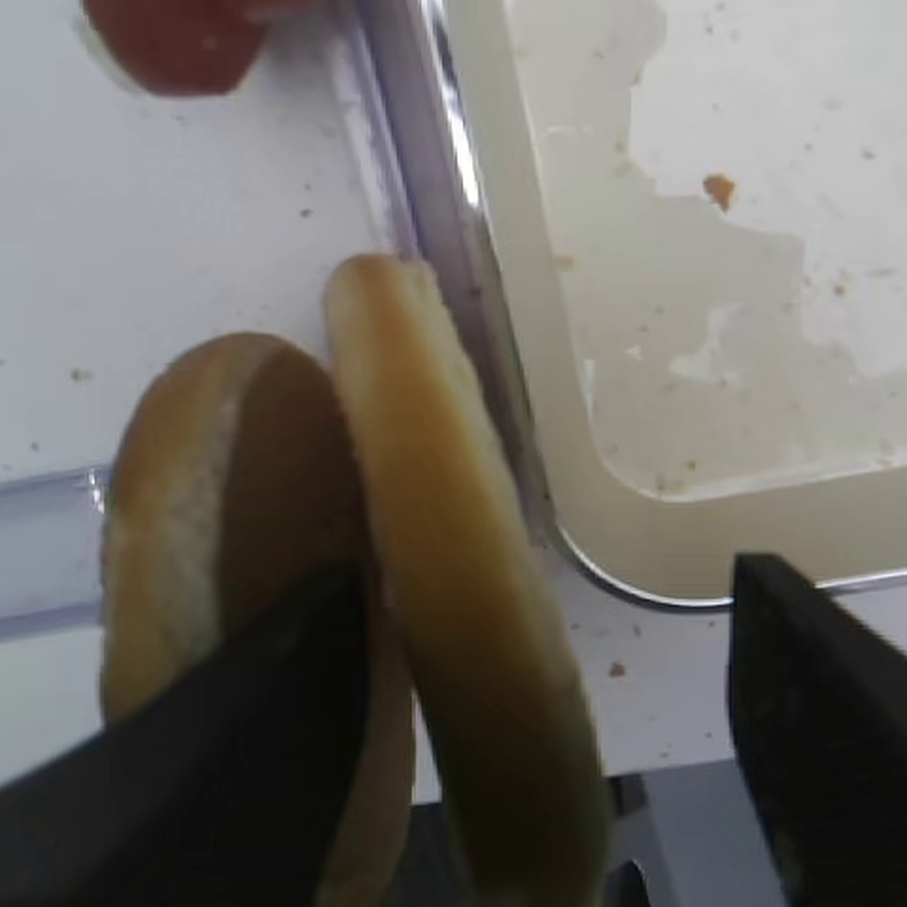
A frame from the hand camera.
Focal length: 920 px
In the plane normal to the approach direction, the tool must move to align with the plain bun halves at (448, 588) by 1.1 cm to the left and 2.0 cm up.
